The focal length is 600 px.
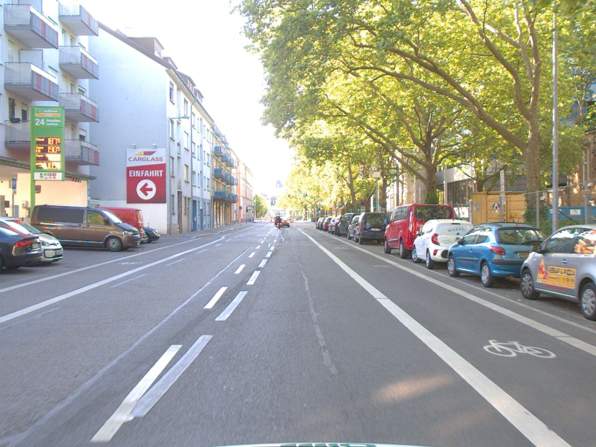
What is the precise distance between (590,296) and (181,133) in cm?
4667

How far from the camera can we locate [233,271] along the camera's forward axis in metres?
15.4

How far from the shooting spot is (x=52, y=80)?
3268cm

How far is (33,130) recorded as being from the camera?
28.3 metres

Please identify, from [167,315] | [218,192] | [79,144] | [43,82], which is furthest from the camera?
[218,192]

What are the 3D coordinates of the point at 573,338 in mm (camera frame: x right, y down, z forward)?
(3534, 1401, 7721)

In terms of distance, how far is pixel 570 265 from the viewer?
10320 millimetres

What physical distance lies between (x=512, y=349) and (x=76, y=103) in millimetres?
36016

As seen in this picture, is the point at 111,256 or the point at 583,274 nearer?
the point at 583,274

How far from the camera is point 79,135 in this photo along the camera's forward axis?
37.9 metres

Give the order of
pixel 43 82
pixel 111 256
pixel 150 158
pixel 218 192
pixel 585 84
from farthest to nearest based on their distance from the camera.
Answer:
pixel 218 192 → pixel 585 84 → pixel 150 158 → pixel 43 82 → pixel 111 256

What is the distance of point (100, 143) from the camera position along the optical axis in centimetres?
4600

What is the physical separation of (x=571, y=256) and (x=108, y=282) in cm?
960

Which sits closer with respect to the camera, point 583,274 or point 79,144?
point 583,274

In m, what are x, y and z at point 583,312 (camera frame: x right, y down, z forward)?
(4.65, 1.38, 9.81)

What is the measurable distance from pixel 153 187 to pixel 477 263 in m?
35.2

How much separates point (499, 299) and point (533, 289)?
46.7 inches

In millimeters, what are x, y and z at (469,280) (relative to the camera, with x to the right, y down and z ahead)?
(4039, 1281, 14203)

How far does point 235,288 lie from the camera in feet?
40.1

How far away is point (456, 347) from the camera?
6.92m

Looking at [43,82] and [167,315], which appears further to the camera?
[43,82]

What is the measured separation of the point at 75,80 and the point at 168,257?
24.7 metres

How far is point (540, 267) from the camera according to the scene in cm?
1150
